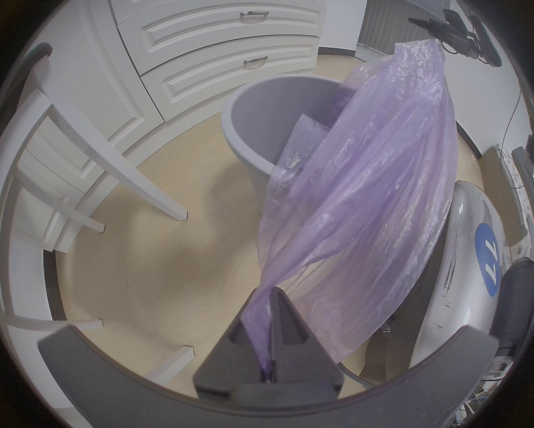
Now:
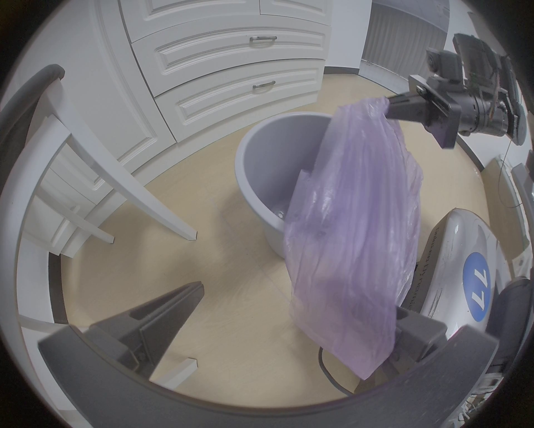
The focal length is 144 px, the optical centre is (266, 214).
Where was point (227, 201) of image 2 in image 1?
[218, 177]
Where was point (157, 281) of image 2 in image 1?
[148, 266]
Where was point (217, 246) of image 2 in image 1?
[209, 225]
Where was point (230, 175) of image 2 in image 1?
[222, 151]
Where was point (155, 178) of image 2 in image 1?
[144, 161]
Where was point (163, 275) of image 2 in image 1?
[154, 260]
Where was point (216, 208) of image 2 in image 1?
[207, 185]
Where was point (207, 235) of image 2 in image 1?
[198, 214]
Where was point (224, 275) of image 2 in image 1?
[218, 255]
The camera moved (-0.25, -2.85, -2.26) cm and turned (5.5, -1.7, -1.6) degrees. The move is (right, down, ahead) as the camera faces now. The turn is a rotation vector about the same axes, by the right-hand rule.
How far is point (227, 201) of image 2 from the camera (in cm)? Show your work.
Match in image 1: (218, 177)
Lens distortion: small
With the camera's turn undone = (218, 177) rotated by (-5.5, 1.7, 1.6) degrees = (224, 190)
Parallax in y = 190 − 201 = -11 px
Pixels from centre = 190 − 214 = -24 px
Depth = (focal length × move down − pixels from centre × move ahead) ÷ parallax = (144 × (-2.85) − (-24) × (-2.26)) ÷ (-11) = (-410.4 − 54.24) ÷ (-11) = -464.64 ÷ (-11) = 42.2 cm
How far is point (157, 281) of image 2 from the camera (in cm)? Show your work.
Match in image 1: (148, 266)
Lens distortion: too large to triangulate
Depth ≈ 31.6 cm
